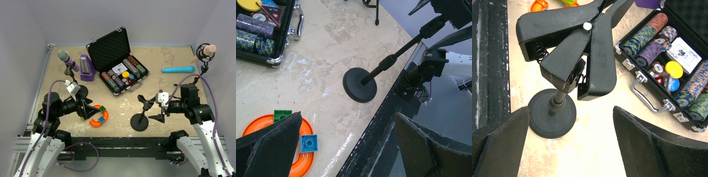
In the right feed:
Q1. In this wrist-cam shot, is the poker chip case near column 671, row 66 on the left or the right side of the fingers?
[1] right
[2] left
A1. 1

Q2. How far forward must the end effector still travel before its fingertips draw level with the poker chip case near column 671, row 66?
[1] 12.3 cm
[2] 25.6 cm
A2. 2

